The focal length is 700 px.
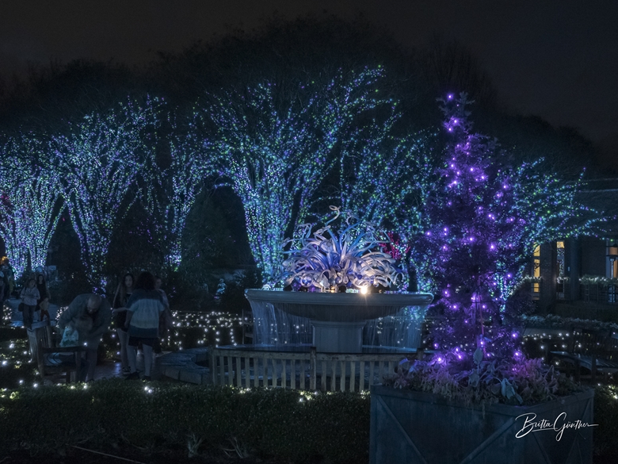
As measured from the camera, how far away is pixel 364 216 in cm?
2176

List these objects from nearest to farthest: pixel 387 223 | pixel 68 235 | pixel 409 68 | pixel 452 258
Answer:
pixel 452 258 < pixel 409 68 < pixel 387 223 < pixel 68 235

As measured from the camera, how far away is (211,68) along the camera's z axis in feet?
69.1

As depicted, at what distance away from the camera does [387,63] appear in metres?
20.8

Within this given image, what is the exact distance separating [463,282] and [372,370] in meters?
2.17

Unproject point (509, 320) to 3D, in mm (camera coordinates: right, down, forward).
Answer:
(1549, 687, 5456)

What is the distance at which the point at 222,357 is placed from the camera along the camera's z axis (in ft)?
25.5

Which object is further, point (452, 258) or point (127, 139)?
point (127, 139)

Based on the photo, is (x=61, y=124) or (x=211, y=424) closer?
(x=211, y=424)

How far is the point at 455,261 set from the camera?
547 cm

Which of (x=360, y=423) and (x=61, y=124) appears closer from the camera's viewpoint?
(x=360, y=423)

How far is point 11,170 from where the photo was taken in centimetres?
2803

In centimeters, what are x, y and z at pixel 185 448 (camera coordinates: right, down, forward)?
(-119, 209, 680)

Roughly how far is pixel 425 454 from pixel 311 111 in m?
16.8

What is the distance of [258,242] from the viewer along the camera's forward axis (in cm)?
2299

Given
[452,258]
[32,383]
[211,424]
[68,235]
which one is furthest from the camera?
[68,235]

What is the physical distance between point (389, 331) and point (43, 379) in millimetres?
6346

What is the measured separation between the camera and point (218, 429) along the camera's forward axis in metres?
6.59

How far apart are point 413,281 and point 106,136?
40.4 ft

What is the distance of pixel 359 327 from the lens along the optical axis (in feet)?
36.4

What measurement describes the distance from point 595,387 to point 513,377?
2.96 metres

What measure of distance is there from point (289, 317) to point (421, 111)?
12.8 metres

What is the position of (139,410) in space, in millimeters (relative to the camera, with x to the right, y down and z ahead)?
(-1627, 1715, 6761)
